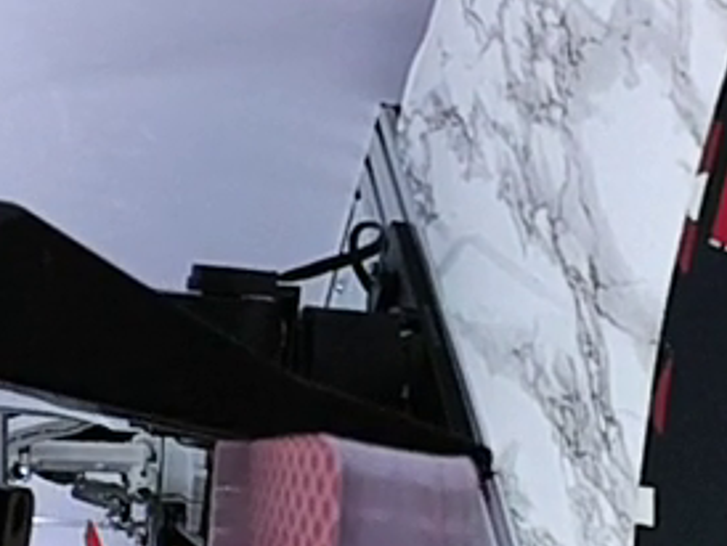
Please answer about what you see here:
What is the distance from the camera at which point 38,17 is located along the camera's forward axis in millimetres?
567

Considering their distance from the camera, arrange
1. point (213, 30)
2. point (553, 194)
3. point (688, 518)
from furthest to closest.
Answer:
point (213, 30)
point (553, 194)
point (688, 518)

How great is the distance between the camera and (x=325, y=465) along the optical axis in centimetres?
8.0

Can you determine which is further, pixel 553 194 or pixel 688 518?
pixel 553 194

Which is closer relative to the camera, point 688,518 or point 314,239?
point 688,518

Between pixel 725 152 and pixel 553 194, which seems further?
pixel 553 194

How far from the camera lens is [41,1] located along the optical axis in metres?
0.560

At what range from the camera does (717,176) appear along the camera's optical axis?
0.813 feet

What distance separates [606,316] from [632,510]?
0.226 feet

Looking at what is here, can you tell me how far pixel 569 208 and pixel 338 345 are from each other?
0.158 m

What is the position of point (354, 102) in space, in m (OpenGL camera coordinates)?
(-0.007, 0.121, -0.641)

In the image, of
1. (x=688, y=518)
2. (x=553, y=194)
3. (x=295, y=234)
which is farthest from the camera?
(x=295, y=234)

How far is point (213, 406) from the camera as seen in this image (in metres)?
0.115

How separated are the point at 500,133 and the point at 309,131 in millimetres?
260

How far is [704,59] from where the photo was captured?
10.33 inches

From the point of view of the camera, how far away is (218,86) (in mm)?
621

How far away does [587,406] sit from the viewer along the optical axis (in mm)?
309

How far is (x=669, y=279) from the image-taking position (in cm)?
26.9

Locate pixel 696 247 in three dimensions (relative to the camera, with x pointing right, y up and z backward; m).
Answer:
(0.096, 0.008, -0.254)

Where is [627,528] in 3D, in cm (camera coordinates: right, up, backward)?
(8.3, -8.1, -27.4)

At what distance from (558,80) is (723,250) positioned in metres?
0.142

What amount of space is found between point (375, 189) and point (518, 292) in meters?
0.266
